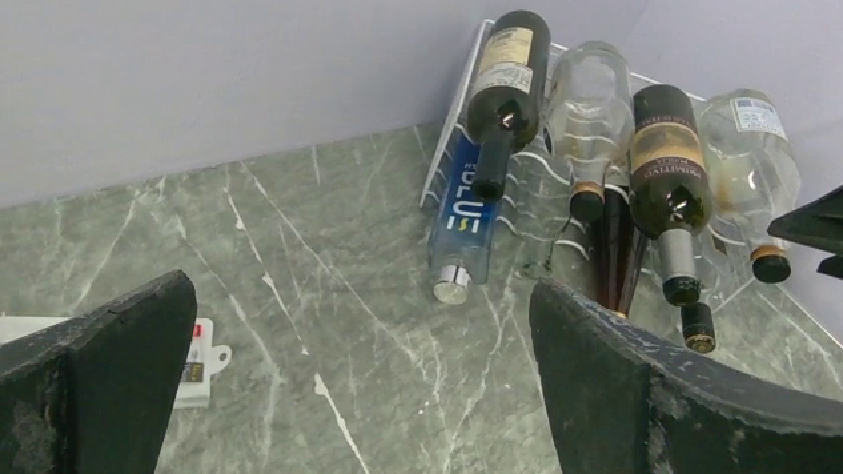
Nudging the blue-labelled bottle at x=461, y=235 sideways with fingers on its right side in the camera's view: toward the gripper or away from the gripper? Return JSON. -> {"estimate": "toward the gripper"}
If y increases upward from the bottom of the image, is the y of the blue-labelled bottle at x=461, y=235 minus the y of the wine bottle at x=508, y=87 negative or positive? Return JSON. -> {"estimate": "negative"}
